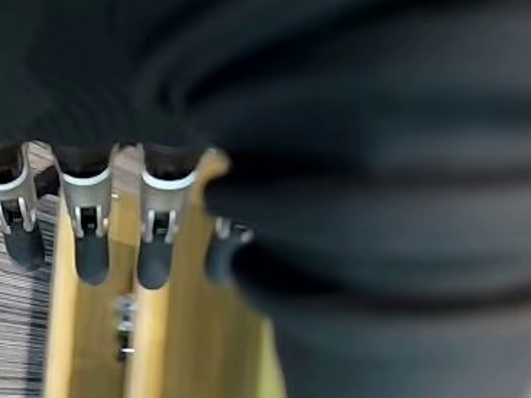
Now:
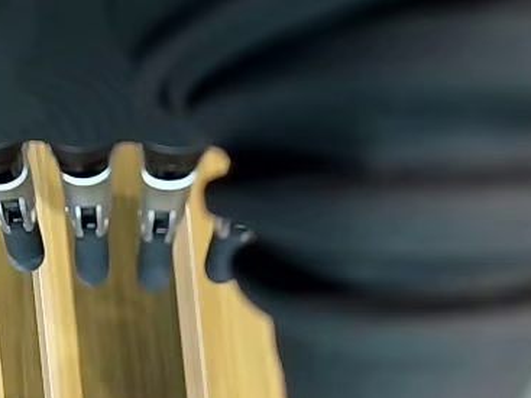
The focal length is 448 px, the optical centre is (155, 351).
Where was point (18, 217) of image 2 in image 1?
on the gripper
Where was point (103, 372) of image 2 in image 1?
[176, 360]
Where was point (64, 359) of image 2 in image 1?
[150, 343]
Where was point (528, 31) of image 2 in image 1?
on the gripper
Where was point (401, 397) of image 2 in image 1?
on the gripper
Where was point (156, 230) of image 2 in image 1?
on the gripper
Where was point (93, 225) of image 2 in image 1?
on the gripper
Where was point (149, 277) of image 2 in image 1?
on the gripper
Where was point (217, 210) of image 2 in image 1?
on the gripper
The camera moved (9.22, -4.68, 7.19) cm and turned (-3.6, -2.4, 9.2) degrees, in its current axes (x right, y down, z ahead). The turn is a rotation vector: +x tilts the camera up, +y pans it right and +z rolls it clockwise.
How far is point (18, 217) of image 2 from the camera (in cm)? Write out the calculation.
Same point in image 1: it moves with the camera, so can't triangulate
Depth by eye ≈ 15.3 cm
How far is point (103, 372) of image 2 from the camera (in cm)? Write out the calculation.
Same point in image 1: (176, 360)
Lens distortion: small
With the camera's turn undone = (176, 360) rotated by (3.6, 2.4, -9.2) degrees = (194, 327)
Disparity in x = 194 - 103 = 91 px
Pixels from centre = 194 - 155 = 39 px
Depth = (focal length × move right - pixels from centre × move ahead) / disparity = (448 × 9.22 - 39 × 7.19) / 91 = (4130.56 - 280.41) / 91 = 3850.15 / 91 = 42.3 cm
